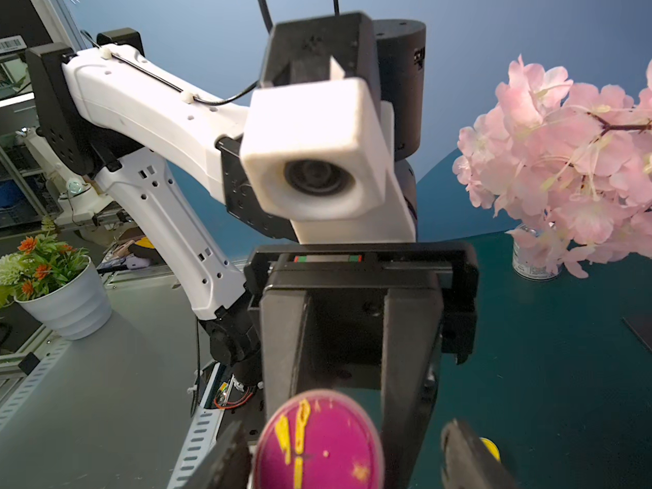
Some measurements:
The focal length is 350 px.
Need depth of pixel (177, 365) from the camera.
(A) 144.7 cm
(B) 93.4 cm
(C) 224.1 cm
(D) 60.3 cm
D
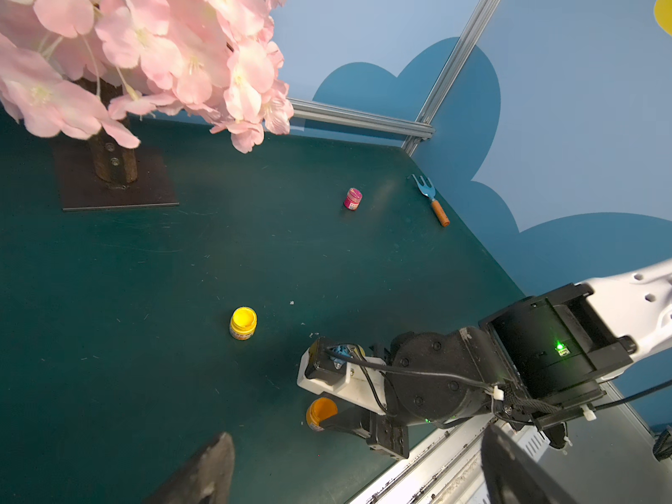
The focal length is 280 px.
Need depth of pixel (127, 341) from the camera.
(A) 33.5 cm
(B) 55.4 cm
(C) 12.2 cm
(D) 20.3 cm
A
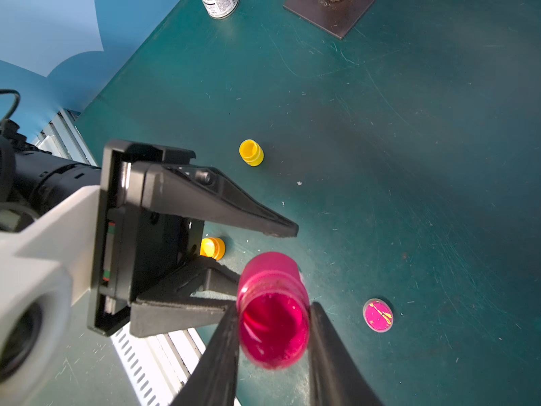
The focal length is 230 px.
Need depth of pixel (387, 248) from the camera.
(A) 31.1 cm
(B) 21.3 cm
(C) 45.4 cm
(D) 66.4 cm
A
